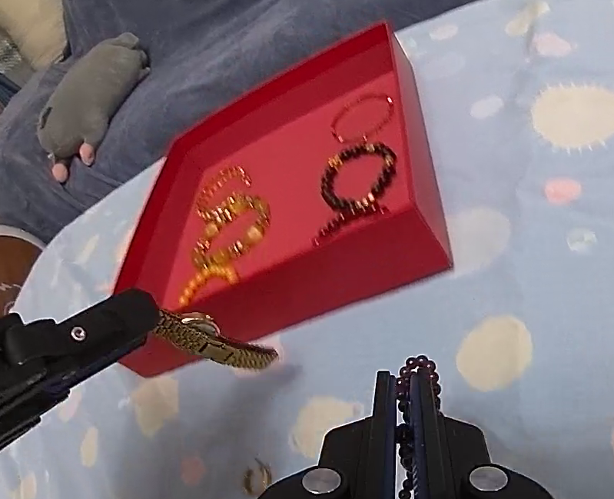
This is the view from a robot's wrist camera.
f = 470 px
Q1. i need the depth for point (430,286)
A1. around 9 inches

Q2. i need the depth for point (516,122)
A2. around 10 inches

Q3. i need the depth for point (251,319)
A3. around 11 inches

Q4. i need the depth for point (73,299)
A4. around 21 inches

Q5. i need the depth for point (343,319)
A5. around 10 inches

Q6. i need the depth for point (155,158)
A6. around 43 inches

